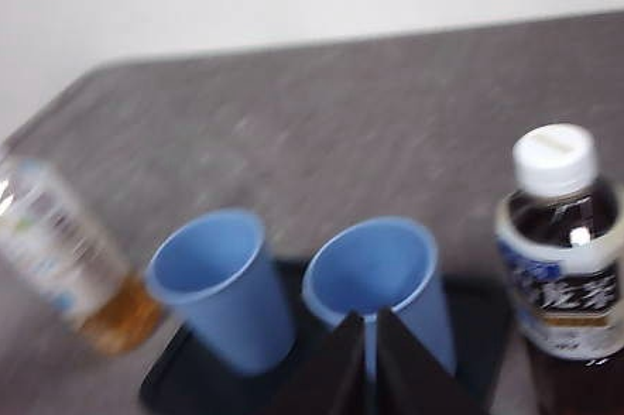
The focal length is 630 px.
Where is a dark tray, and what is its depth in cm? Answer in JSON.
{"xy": [188, 388], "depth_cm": 48.7}
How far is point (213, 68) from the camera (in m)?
0.93
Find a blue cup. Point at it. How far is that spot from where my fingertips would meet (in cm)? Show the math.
Where the fingertips would meet: at (372, 331), depth: about 12.3 cm
Blue cup: at (212, 273), depth: about 48.0 cm
Forward = object depth - fingertip depth = 48.0 - 12.3 = 35.7 cm
Right of the fingertips: about -11.8 cm
Down from the fingertips: about 4.2 cm
Total distance = sqrt(forward^2 + right^2 + down^2) = sqrt(35.7^2 + (-11.8)^2 + 4.2^2) = 37.8 cm
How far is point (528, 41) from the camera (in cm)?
73.8
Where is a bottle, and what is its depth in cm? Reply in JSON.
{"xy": [568, 222], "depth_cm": 27.8}
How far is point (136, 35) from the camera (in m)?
1.00
